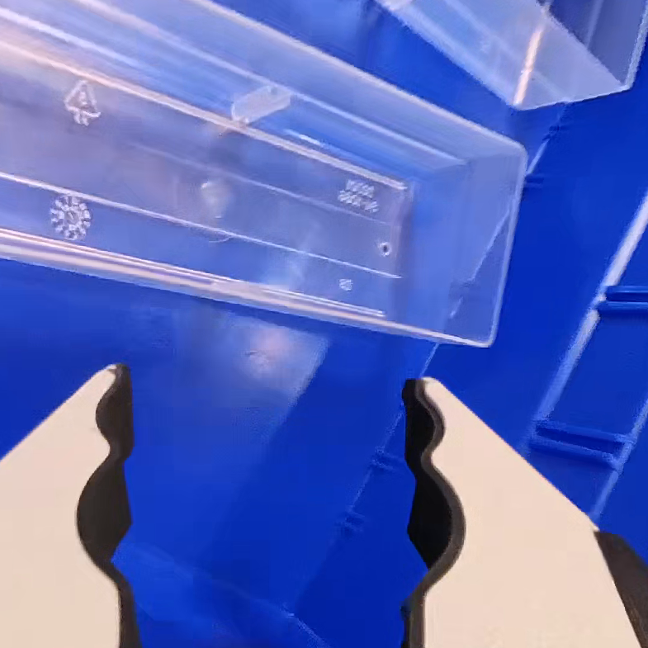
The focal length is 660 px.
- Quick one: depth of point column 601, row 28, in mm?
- ~238mm
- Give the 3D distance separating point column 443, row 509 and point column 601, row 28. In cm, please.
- ~19.4cm
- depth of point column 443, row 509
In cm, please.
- ~9.8cm
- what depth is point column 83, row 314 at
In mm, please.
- ~169mm
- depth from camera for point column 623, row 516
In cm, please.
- ~16.8cm
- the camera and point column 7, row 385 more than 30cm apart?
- no
